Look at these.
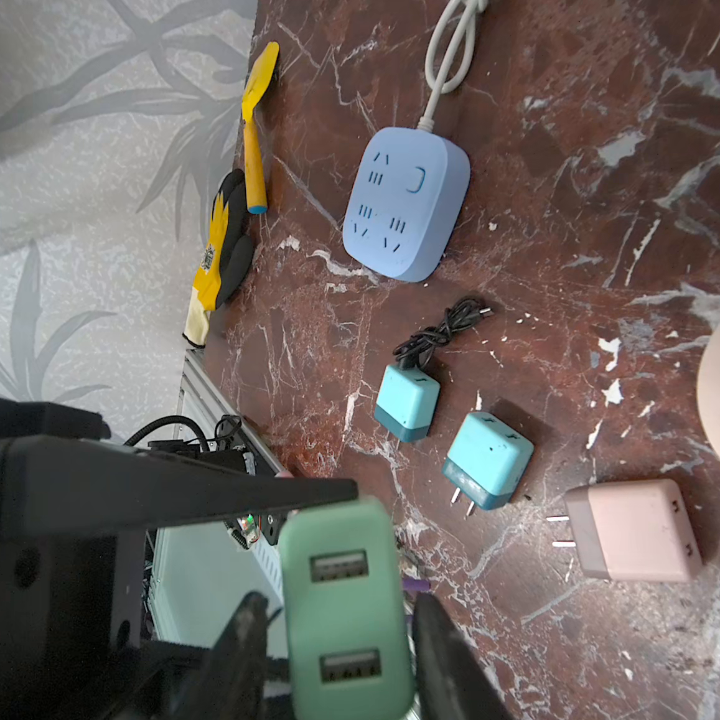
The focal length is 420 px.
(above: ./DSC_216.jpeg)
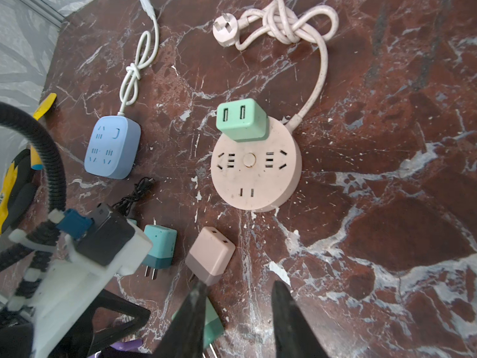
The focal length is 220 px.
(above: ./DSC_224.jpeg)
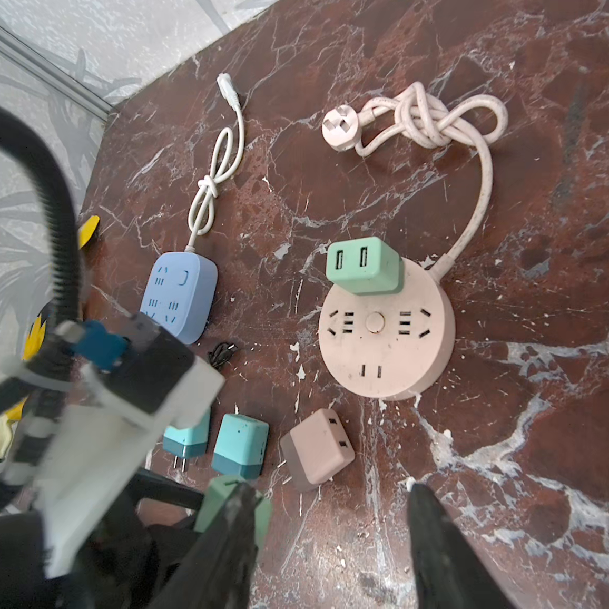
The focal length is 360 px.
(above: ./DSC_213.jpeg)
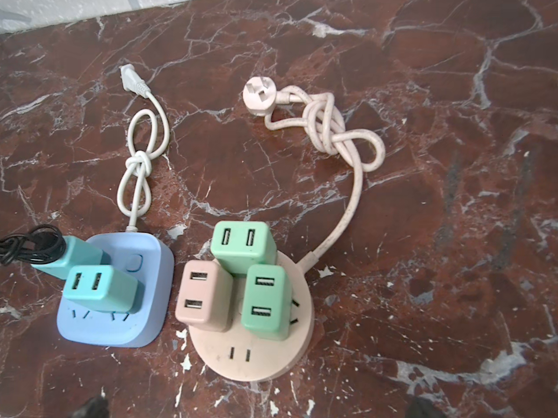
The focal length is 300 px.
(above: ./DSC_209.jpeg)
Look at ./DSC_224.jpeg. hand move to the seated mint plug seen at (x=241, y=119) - Right 7 mm / up 34 mm / forward 135 mm
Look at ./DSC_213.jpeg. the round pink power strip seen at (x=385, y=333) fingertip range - 170 mm
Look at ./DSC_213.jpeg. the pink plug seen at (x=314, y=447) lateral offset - Left 6 mm
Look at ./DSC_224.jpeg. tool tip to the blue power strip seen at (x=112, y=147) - 335 mm
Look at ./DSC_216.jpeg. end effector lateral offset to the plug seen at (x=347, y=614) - Right 4 mm
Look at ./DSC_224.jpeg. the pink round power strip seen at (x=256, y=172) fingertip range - 145 mm
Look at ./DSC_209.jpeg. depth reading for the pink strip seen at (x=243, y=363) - 219 mm
